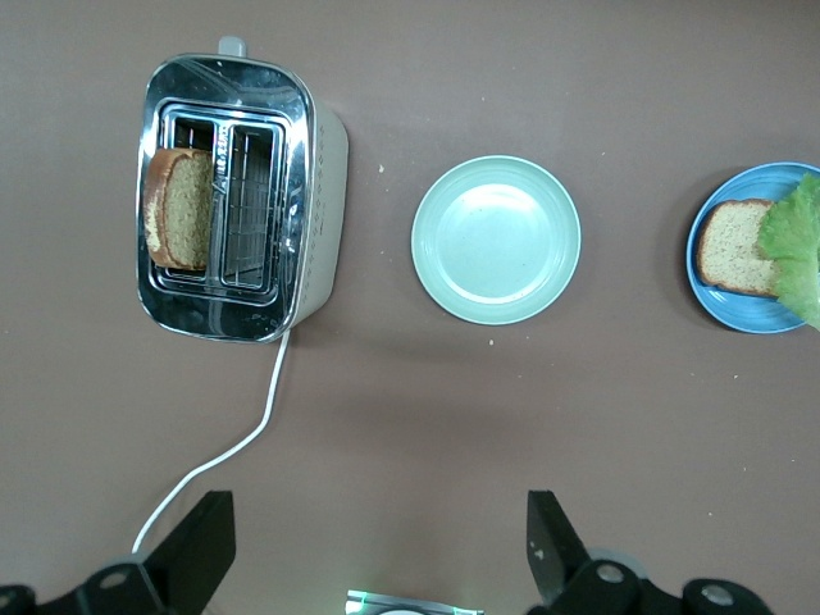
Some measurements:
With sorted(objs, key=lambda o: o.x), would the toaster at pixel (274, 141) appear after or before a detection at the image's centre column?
before
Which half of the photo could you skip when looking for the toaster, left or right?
right
